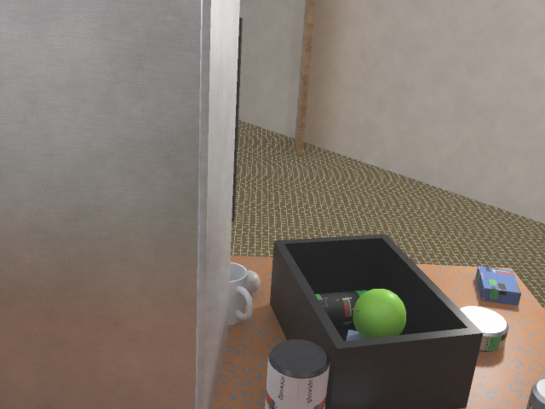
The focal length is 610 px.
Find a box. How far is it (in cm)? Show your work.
Location: (497, 285)
Opposite edges: (477, 282), (518, 288)
Span in pixels = sqrt((518 - 477)**2 + (288 - 282)**2) = 41 px
Real span ~ 7.1 cm
Distance = focal length * real span / span in pixels = 610 * 7.1 / 41 = 105.6 cm
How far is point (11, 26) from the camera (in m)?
0.536
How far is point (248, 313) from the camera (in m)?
0.942
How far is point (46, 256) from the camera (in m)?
0.621
